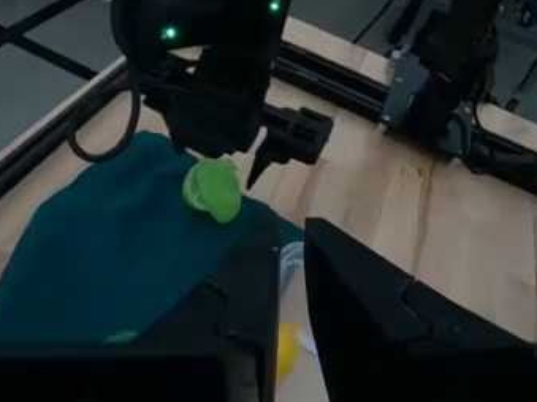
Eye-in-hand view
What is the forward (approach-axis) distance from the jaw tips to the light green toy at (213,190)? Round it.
About 0.37 metres, forward only.
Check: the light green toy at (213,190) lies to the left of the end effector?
Yes
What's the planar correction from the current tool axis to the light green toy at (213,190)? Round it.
Shift 0.04 metres to the left and 0.15 metres down.
